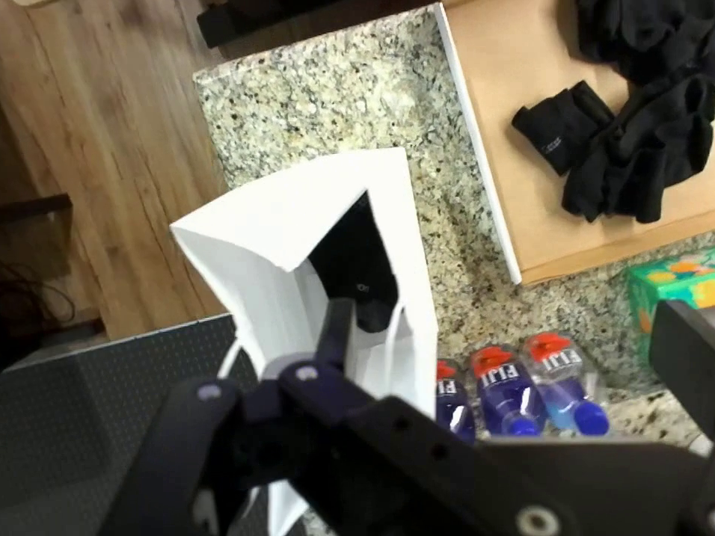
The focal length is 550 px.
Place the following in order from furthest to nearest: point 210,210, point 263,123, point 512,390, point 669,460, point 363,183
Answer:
1. point 263,123
2. point 512,390
3. point 210,210
4. point 363,183
5. point 669,460

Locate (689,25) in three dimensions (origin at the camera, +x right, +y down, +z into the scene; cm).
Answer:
(35.2, -25.8, 55.3)

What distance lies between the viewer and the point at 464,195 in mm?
642

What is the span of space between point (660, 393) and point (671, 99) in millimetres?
323

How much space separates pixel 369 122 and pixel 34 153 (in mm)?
1287

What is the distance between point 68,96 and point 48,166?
19.8 centimetres

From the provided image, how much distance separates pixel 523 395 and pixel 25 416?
168.0 centimetres

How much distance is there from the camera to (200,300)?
5.342ft

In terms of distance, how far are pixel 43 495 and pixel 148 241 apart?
89.5cm

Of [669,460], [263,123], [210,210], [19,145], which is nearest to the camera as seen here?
[669,460]

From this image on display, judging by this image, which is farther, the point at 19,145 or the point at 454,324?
the point at 19,145

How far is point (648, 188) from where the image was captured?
0.586 m

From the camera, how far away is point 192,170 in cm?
153.7

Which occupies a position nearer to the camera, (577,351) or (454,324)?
(577,351)

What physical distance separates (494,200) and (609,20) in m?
0.219

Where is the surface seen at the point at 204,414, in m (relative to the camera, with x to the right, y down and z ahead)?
(-0.028, 0.027, 0.104)

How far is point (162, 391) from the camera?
167.8 centimetres

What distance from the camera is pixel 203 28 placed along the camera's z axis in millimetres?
1362

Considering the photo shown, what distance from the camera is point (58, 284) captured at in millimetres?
1648

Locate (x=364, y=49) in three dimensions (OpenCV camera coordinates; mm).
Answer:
(9, -243, 611)

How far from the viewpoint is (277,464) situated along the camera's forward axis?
0.118 meters

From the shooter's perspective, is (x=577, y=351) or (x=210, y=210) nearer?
(x=210, y=210)

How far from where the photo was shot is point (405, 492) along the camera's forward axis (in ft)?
0.269
